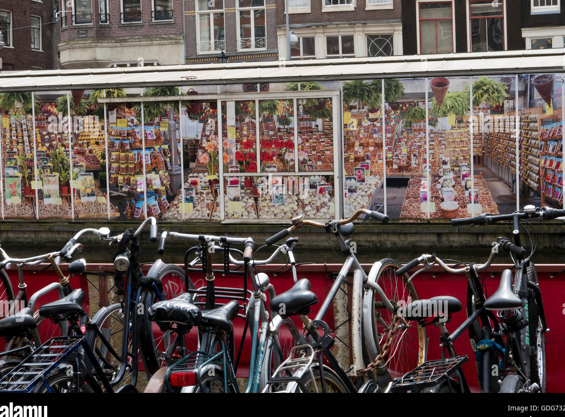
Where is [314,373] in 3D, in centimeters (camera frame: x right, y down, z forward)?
(16, 84, 362)

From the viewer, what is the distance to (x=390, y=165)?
13.9m

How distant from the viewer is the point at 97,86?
591 inches

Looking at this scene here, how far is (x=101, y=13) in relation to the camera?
27898 mm

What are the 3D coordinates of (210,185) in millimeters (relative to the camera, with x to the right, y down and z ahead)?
(-1476, -472, 14759)

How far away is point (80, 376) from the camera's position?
3553 millimetres

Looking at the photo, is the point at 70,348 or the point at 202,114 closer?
the point at 70,348

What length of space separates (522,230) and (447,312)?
9.40 m

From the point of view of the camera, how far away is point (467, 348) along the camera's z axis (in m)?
5.18

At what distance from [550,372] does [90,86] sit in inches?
481

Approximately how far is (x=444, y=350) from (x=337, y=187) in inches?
405

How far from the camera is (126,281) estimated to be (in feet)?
14.6

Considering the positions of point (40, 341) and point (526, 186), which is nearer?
point (40, 341)

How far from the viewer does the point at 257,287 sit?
4016 millimetres

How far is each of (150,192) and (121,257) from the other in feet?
35.7

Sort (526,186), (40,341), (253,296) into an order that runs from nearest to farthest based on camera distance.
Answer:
(253,296), (40,341), (526,186)

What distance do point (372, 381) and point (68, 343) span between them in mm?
1768

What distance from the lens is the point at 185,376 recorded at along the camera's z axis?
130 inches

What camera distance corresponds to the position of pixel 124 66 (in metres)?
28.5

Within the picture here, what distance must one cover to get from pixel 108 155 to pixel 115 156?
0.49 feet

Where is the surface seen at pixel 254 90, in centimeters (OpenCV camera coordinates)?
(-56, -238, 1444)

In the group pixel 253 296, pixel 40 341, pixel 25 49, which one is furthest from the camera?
pixel 25 49

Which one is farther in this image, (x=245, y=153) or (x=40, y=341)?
(x=245, y=153)
